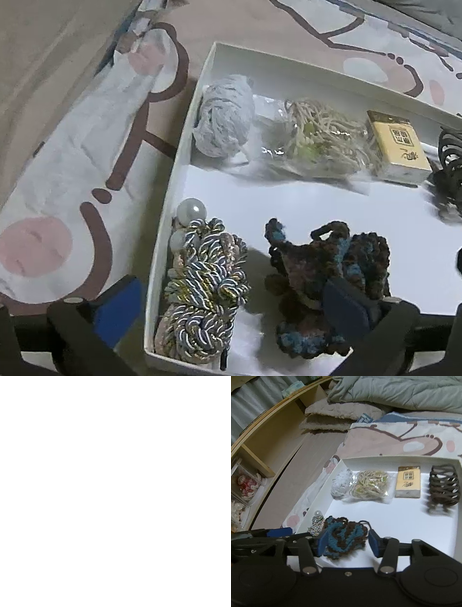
**Which is closer to where the photo was taken from, the point at (x=172, y=257) or the yellow packet at (x=398, y=146)?**
point at (x=172, y=257)

**Which is closer to where the photo was taken from, the white shallow box at (x=283, y=66) or the point at (x=264, y=4)?**
white shallow box at (x=283, y=66)

**Which is closer to where the photo was taken from, the point at (x=77, y=344) or the point at (x=456, y=214)?**
point at (x=77, y=344)

**Which is closer to where the photo was taken from, the point at (x=128, y=290) or the point at (x=395, y=61)?**
point at (x=128, y=290)

**Determine the distance from the point at (x=161, y=17) to the yellow packet at (x=398, y=146). Use centimeters. Leave out the unit.**
26.8

**Camera-to-point at (x=161, y=17) range, in centimeters? Leave out the unit.**
34.6

**How far are the white shallow box at (x=283, y=66) and the point at (x=172, y=257) from each other, in centimeters? Leave out the unit.**
21.0

**need distance the point at (x=395, y=61) to the point at (x=264, y=4)
Use centimeters. Leave out the unit.**
19.5

